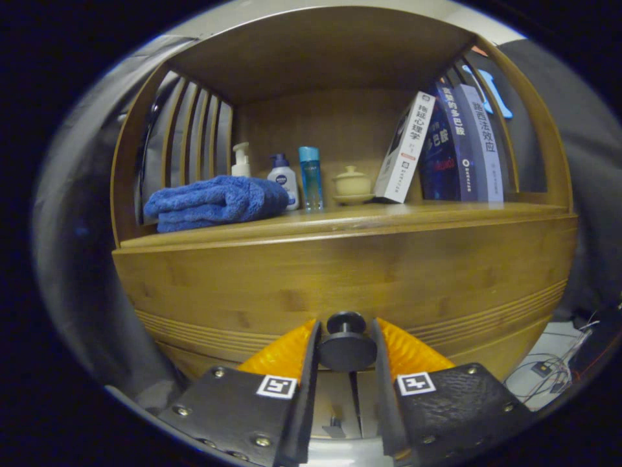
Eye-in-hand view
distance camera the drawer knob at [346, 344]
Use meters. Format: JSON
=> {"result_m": 0.100}
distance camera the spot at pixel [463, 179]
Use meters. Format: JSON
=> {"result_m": 0.262}
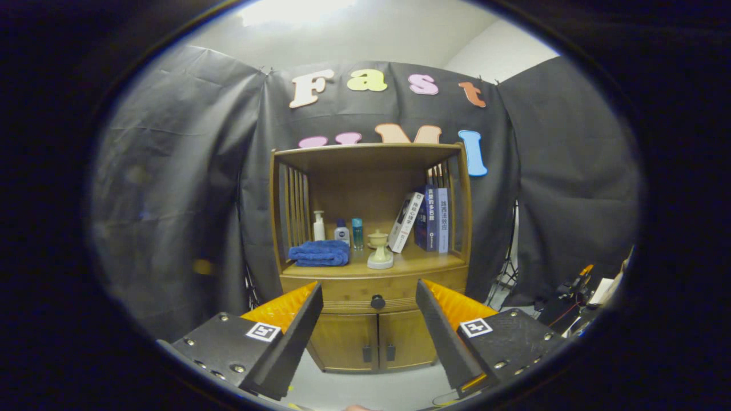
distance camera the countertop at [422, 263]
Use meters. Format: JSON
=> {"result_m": 0.533}
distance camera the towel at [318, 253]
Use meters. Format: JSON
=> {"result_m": 0.532}
